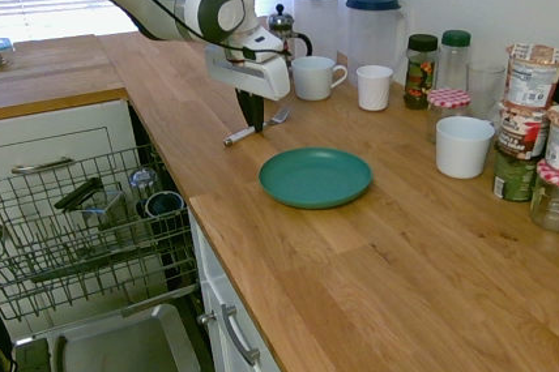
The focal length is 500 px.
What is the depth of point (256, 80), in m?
0.950
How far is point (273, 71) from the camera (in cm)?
91.1
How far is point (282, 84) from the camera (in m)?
0.934
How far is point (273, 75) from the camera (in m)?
0.912
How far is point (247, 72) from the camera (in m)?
0.959
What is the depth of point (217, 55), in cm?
98.7
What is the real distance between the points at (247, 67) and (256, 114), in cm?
10.5
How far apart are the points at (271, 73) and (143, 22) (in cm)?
22.6
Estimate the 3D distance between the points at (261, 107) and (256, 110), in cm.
1.4
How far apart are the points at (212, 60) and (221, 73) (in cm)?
3.1
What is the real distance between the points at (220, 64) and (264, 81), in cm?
12.5
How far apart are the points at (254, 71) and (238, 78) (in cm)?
5.5
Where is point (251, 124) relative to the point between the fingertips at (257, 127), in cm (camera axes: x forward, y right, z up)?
-0.9, -1.2, 0.4
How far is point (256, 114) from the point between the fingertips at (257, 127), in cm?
4.9
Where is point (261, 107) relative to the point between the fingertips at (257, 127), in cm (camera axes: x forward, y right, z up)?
-4.4, 1.4, 3.3
